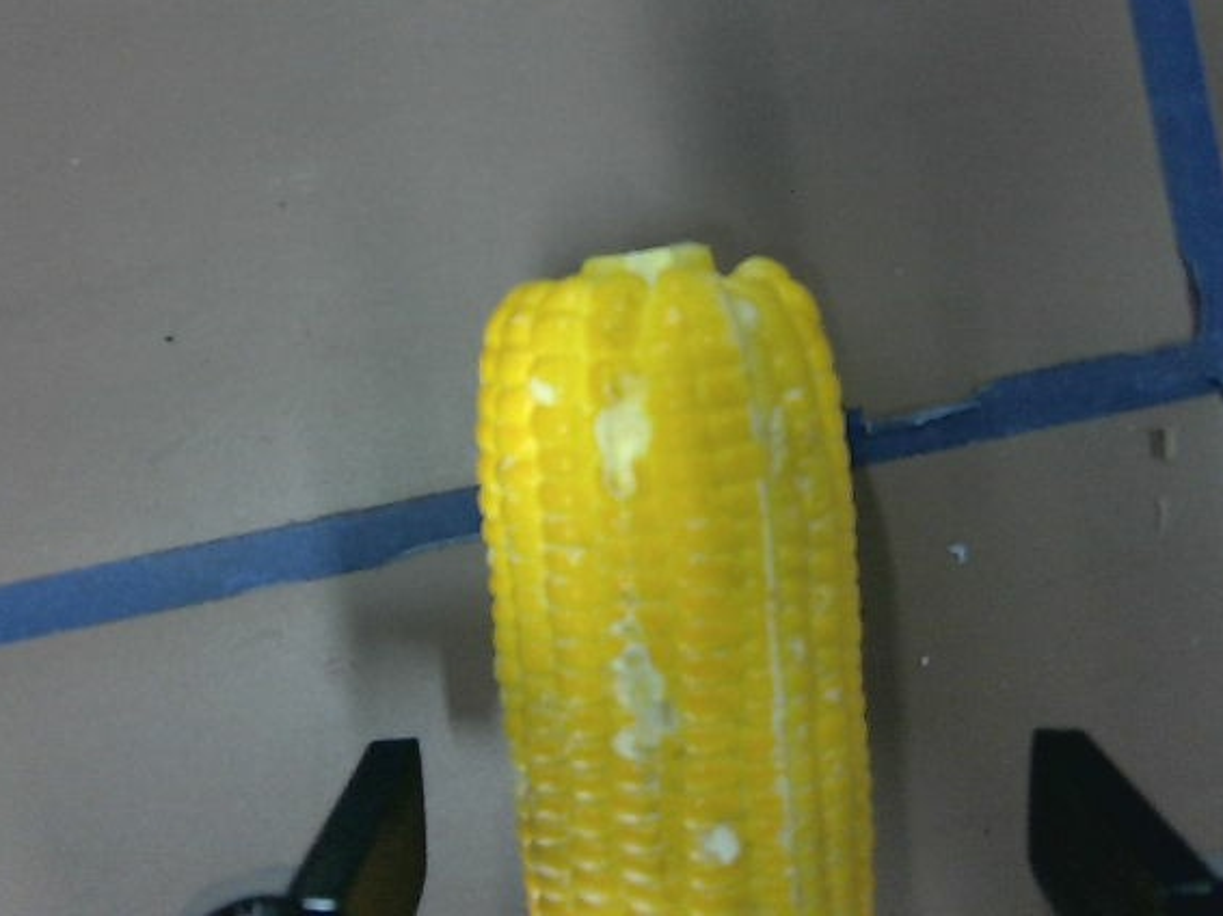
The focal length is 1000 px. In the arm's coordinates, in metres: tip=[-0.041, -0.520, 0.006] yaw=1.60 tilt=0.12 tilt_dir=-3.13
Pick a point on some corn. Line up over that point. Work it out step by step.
Corn: pixel (670, 521)
Spot straight below the gripper: (719, 760)
Error right in the picture ≈ -0.008 m
Error up in the picture ≈ 0.043 m
Picture right, in the arm's axes = (cos(yaw), sin(yaw)) = (cos(1.60), sin(1.60)) = (-0.029, 1.000)
Picture up, in the arm's axes = (-sin(yaw), cos(yaw)) = (-1.000, -0.029)
Move = error right × picture right + error up × picture up = -0.008 × (-0.029, 1.000) + 0.043 × (-1.000, -0.029) = (-0.043, -0.009) m
Goal = tip + move = (-0.041, -0.520) + (-0.043, -0.009) = (-0.084, -0.529) m
Length of the move = √((-0.043)² + (-0.009)²) = 0.044 m
Lined up to begin with (within 0.02 m)? 0.044 ≥ 0.02, so no
